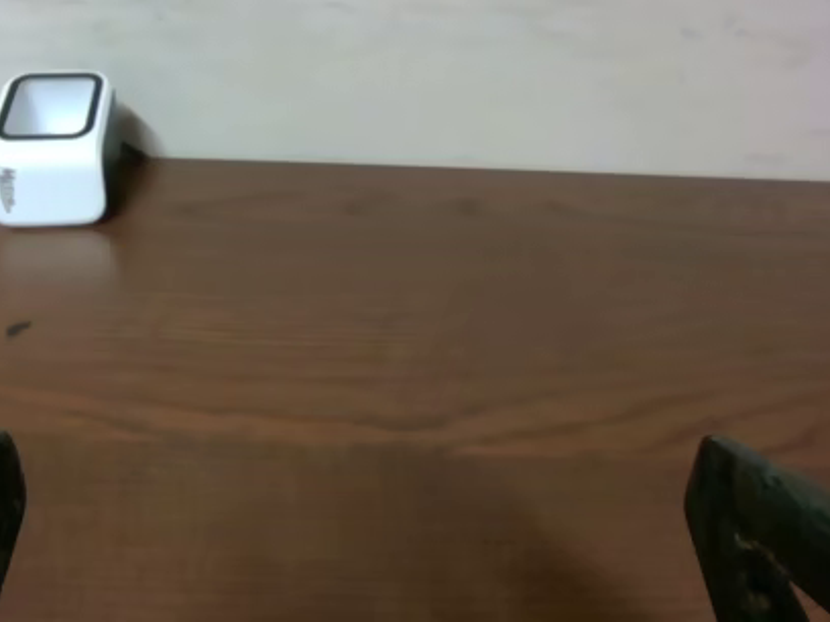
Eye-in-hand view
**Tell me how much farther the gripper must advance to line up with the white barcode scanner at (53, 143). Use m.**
Approx. 0.391 meters

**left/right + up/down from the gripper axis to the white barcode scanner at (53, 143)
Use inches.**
8.5 inches left, 2.1 inches down

